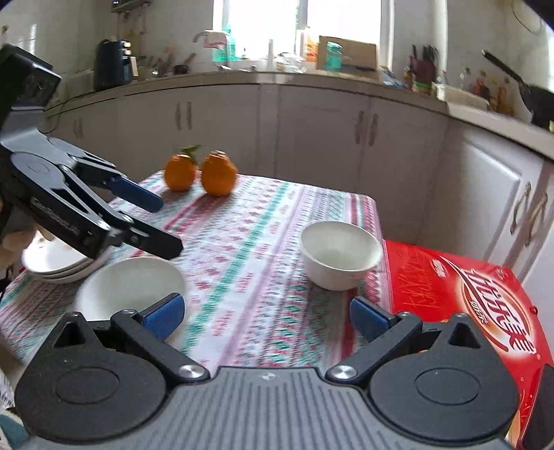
Locate the small white bowl and estimate the distance from the camera (centimetres). Answer 'n/a' if you can't see it.
(341,254), 35.9cm
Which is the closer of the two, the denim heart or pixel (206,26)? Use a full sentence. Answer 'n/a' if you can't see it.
n/a
If I'm looking through this camera, how far away is the larger white bowl (centimetres)? Use a full sentence. Answer 'n/a' if you can't see it.
The larger white bowl sits 25.0cm from the camera.
